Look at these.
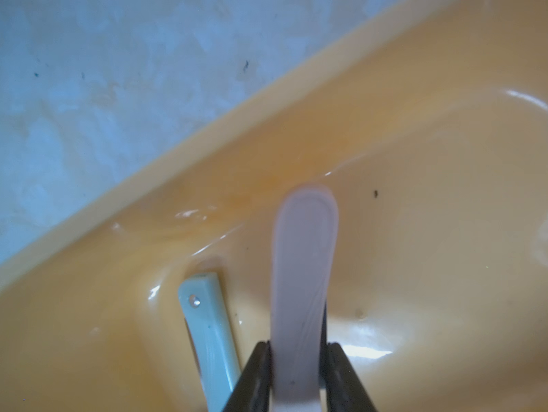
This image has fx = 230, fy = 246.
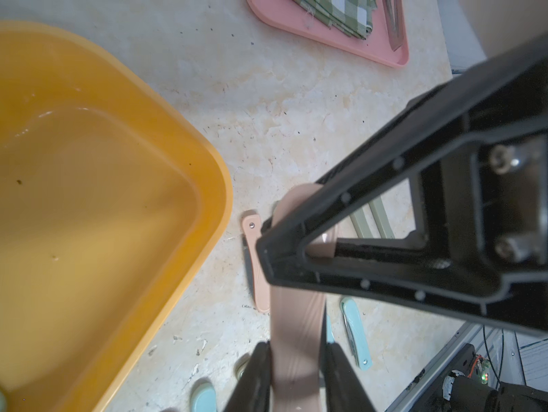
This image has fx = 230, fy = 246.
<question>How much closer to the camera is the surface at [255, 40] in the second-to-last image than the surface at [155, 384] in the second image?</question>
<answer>9.3 cm</answer>
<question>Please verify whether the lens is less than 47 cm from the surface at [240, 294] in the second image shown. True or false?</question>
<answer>true</answer>
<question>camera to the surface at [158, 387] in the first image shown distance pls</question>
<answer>about 12.6 cm</answer>
